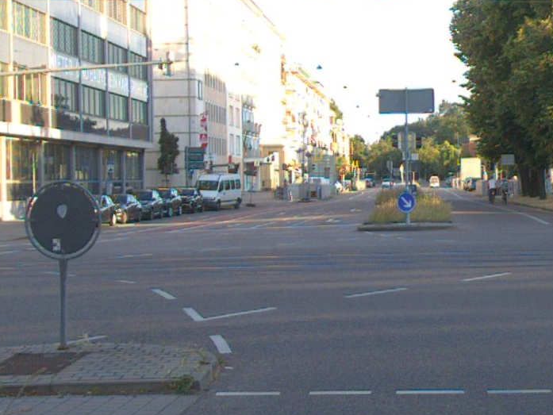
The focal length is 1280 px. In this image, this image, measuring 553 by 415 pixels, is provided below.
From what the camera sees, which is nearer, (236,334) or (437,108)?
(236,334)

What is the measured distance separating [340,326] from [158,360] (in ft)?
11.4

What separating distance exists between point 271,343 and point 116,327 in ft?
8.59

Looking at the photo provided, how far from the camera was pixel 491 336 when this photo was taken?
13.1 m

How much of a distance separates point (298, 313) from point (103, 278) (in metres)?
7.63

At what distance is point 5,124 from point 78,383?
5809cm

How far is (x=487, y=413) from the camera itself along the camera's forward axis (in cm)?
876

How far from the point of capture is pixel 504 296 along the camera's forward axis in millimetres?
16996

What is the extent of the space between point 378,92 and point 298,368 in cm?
3526

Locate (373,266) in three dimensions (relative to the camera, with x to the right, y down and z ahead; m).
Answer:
(1.74, 1.01, 23.10)

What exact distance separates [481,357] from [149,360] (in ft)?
9.84

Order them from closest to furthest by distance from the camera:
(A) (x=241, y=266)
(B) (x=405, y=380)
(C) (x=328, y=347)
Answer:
(B) (x=405, y=380) < (C) (x=328, y=347) < (A) (x=241, y=266)

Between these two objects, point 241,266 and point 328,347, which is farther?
point 241,266

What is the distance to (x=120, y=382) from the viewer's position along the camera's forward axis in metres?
10.0

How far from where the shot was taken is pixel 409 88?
150ft

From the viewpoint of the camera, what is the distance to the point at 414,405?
30.0 feet

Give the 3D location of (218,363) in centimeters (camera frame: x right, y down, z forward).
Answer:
(-48, 124, 1088)

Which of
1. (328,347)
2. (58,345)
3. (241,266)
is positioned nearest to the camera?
(328,347)

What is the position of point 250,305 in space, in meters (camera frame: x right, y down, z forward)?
(-0.32, 1.19, 16.53)

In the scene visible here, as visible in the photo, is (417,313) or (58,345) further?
(417,313)

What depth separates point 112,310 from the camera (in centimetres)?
1677

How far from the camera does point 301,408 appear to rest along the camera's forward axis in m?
9.33

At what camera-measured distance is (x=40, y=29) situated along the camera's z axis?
242ft
